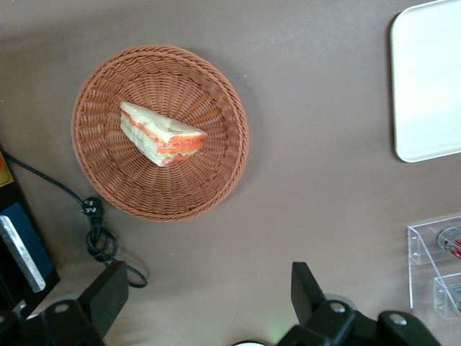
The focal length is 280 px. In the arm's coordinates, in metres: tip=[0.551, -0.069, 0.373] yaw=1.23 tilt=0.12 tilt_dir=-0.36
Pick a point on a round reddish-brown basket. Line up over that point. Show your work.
Round reddish-brown basket: at (230, 166)
Where the gripper would land: (224, 150)
Gap right in the picture ≈ 0.010 m
Gap up in the picture ≈ -0.023 m
Picture right, in the arm's axes = (cos(yaw), sin(yaw)) = (cos(1.23), sin(1.23)) = (0.334, 0.942)
Picture up, in the arm's axes = (-sin(yaw), cos(yaw)) = (-0.942, 0.334)
Move = gap right * picture right + gap up * picture up = 0.010 * (0.334, 0.942) + (-0.023) * (-0.942, 0.334) = (0.025, 0.002) m
Goal = tip + move = (0.551, -0.069) + (0.025, 0.002) = (0.576, -0.067) m
Distance to move = sqrt(0.025^2 + 0.002^2) = 0.025 m
Lined up before moving (within 0.02 m)? 0.025 >= 0.02, so no
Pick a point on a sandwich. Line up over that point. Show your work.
Sandwich: at (162, 133)
Where the gripper would land: (224, 150)
Gap right in the picture ≈ -0.087 m
Gap up in the picture ≈ 0.045 m
Picture right, in the arm's axes = (cos(yaw), sin(yaw)) = (cos(1.23), sin(1.23)) = (0.334, 0.942)
Picture up, in the arm's axes = (-sin(yaw), cos(yaw)) = (-0.942, 0.334)
Move = gap right * picture right + gap up * picture up = -0.087 * (0.334, 0.942) + 0.045 * (-0.942, 0.334) = (-0.071, -0.067) m
Goal = tip + move = (0.551, -0.069) + (-0.071, -0.067) = (0.480, -0.136) m
Distance to move = sqrt((-0.071)^2 + (-0.067)^2) = 0.098 m
Lined up before moving (within 0.02 m)? 0.098 >= 0.02, so no
